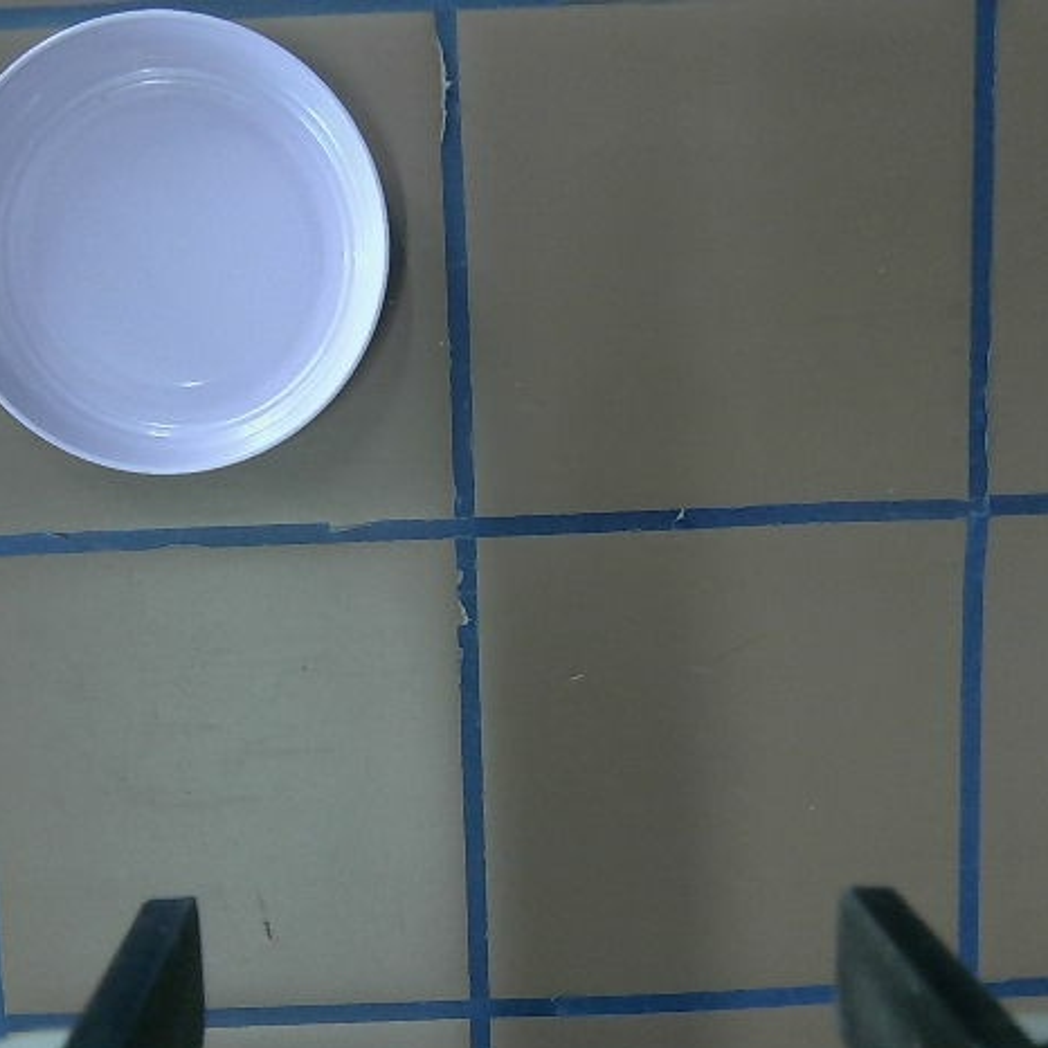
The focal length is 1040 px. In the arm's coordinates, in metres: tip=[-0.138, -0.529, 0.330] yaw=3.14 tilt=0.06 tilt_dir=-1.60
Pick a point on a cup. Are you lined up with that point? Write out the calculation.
Cup: pixel (163, 239)
Spot straight below the gripper: (462, 628)
Offset right in the image: about -0.134 m
Offset up in the image: about 0.186 m
Image right, in the arm's axes = (cos(yaw), sin(yaw)) = (cos(3.14), sin(3.14)) = (-1.000, 0.002)
Image up, in the arm's axes = (-sin(yaw), cos(yaw)) = (-0.002, -1.000)
Move = offset right * image right + offset up * image up = -0.134 * (-1.000, 0.002) + 0.186 * (-0.002, -1.000) = (0.134, -0.186) m
Goal = tip + move = (-0.138, -0.529) + (0.134, -0.186) = (-0.004, -0.715) m
Length of the move = sqrt(0.134^2 + (-0.186)^2) = 0.229 m
Lined up (within 0.02 m)? 0.229 >= 0.02, so no
